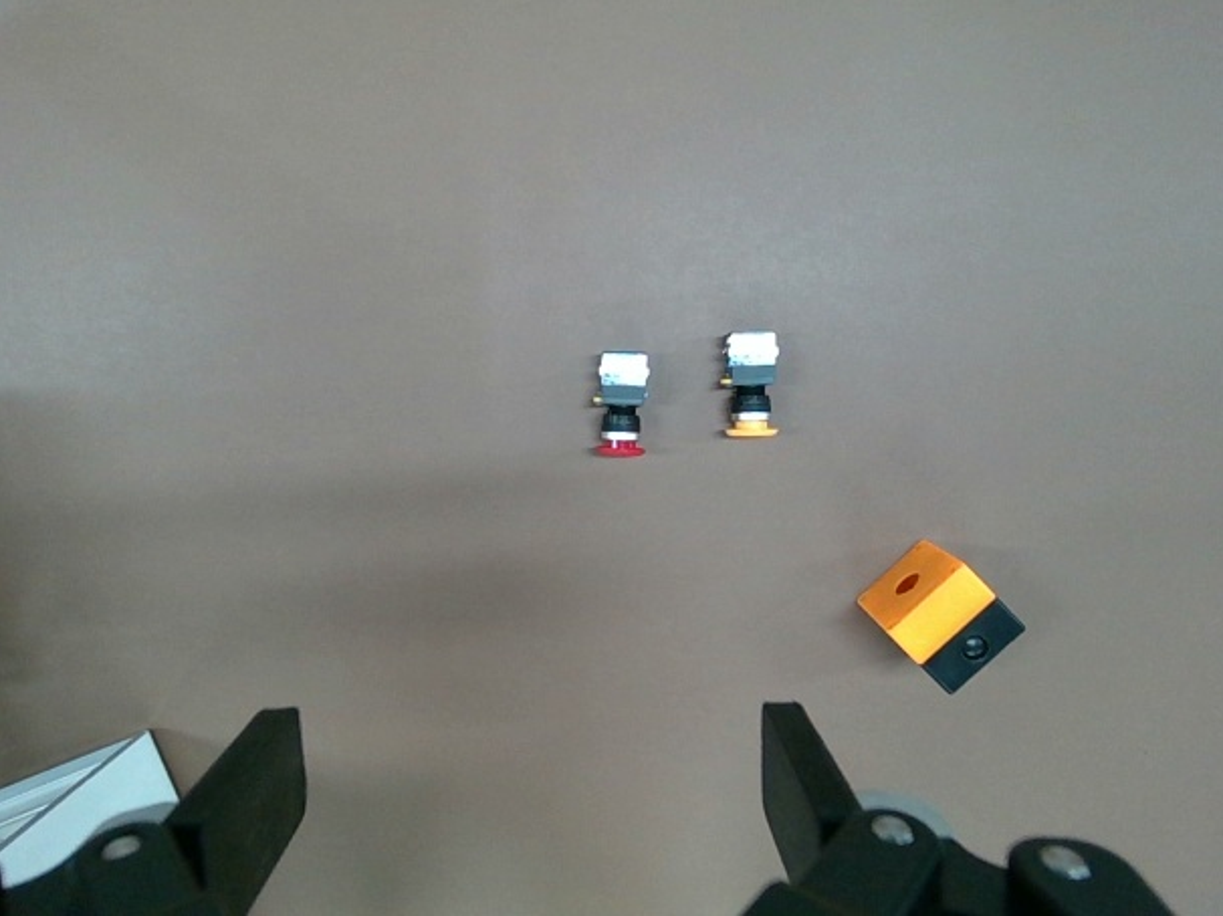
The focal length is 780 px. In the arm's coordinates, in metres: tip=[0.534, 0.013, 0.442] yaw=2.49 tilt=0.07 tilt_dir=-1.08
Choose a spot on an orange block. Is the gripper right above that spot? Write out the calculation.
Orange block: pixel (931, 594)
Where the gripper would land: (600, 461)
Error right in the image: about 0.230 m
Error up in the image: about -0.085 m
Image right, in the arm's axes = (cos(yaw), sin(yaw)) = (cos(2.49), sin(2.49)) = (-0.795, 0.606)
Image up, in the arm's axes = (-sin(yaw), cos(yaw)) = (-0.606, -0.795)
Move = error right * image right + error up * image up = 0.230 * (-0.795, 0.606) + (-0.085) * (-0.606, -0.795) = (-0.131, 0.207) m
Target = tip + move = (0.534, 0.013) + (-0.131, 0.207) = (0.403, 0.220) m
Length of the move = sqrt((-0.131)^2 + 0.207^2) = 0.245 m
Lined up (within 0.02 m)? 0.245 >= 0.02, so no
